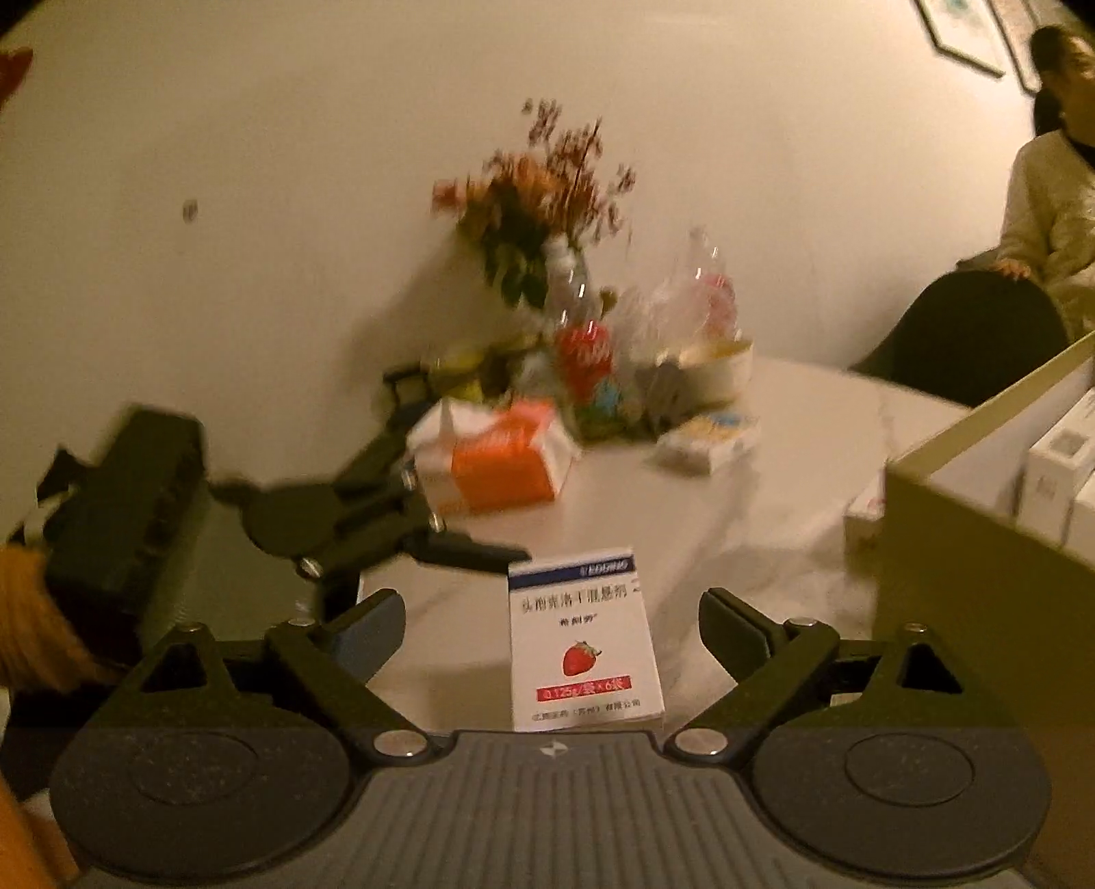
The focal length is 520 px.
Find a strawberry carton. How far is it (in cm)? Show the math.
Pixel: (580, 631)
Endpoints: (511, 646), (650, 635)
Apparent size = √((650 − 511)² + (646 − 635)²) = 139 px
Actual size ≈ 5.2 cm
Distance from the camera = focal length × actual size ÷ apparent size = 520 × 5.2 ÷ 139 = 19.5 cm
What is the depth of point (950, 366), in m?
0.627
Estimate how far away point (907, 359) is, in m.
0.711
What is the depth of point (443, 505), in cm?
47.5
